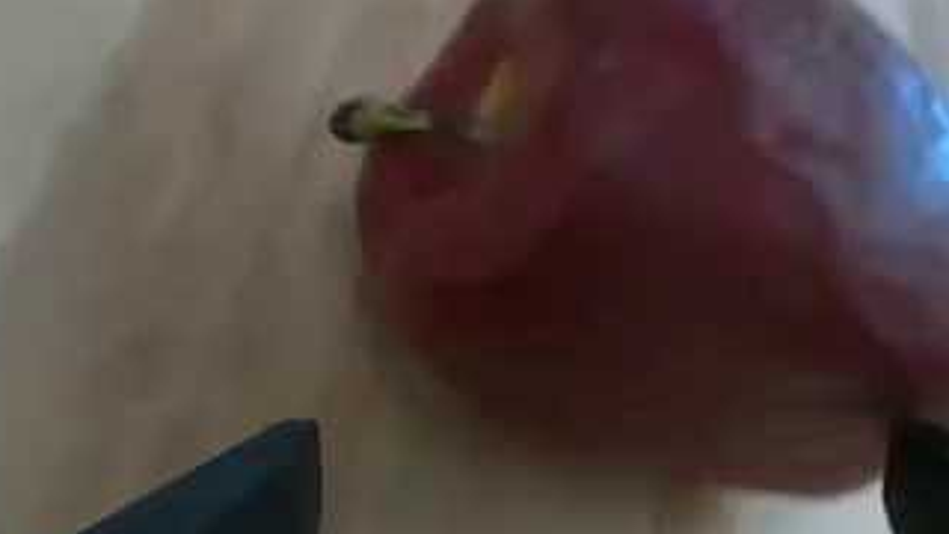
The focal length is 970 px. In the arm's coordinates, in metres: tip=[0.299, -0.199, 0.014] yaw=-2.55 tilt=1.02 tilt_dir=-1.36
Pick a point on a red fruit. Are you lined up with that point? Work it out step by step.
Red fruit: at (683, 223)
Spot straight below the gripper: (523, 523)
Offset right in the picture ≈ -0.010 m, ignoring height (the point only appears right of the landing spot because of the viewpoint)
Offset up in the picture ≈ 0.014 m
Picture right, in the arm's axes = (cos(yaw), sin(yaw)) = (cos(-2.55), sin(-2.55)) = (-0.830, -0.558)
Picture up, in the arm's axes = (-sin(yaw), cos(yaw)) = (0.558, -0.830)
Move = offset right × picture right + offset up × picture up = -0.010 × (-0.830, -0.558) + 0.014 × (0.558, -0.830) = (0.016, -0.006) m
Goal = tip + move = (0.299, -0.199) + (0.016, -0.006) = (0.315, -0.205) m
Length of the move = √(0.016² + (-0.006)²) = 0.017 m
Lined up (within 0.02 m)? 0.017 < 0.02, so yes
